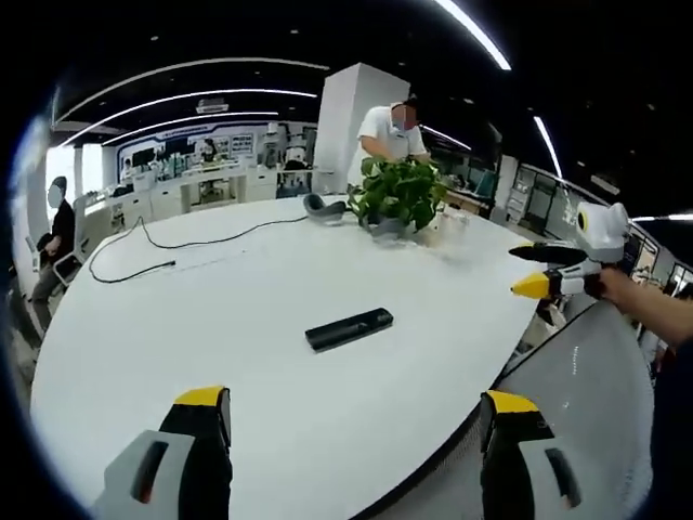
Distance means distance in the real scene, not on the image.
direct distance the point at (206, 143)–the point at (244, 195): 3.36 m.
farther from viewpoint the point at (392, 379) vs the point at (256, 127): The point at (256, 127).
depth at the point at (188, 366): 0.24 m.
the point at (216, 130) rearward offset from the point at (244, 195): 1.35 m.
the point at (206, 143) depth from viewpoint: 3.74 m.
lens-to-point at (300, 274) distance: 0.49 m.
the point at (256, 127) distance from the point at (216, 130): 1.04 m.
